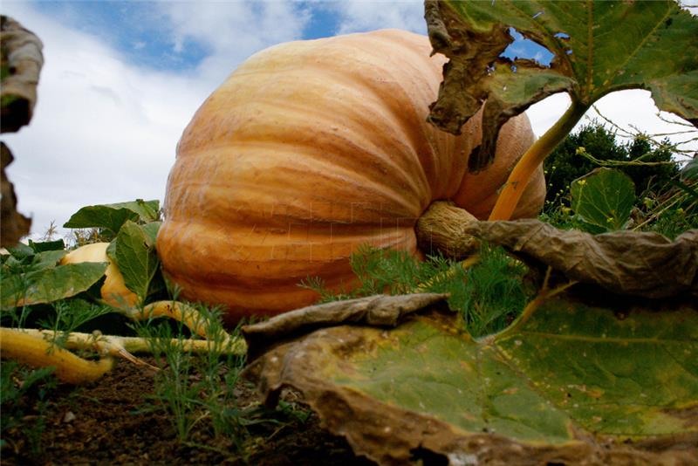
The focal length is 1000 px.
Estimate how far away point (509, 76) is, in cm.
148.3
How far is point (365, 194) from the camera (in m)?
1.740
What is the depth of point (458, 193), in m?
1.966
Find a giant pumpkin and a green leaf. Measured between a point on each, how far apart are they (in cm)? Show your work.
Giant pumpkin: pixel (319, 168), depth ~ 170.7 cm
Green leaf: pixel (114, 215), depth ~ 203.1 cm
Offset in the image plane ~ 43.1 cm
Depth offset = 203.1 - 170.7 = 32.4 cm
Distance = sqrt(offset in the image plane**2 + depth offset**2) = sqrt(43.1**2 + 32.4**2) = 53.9 cm
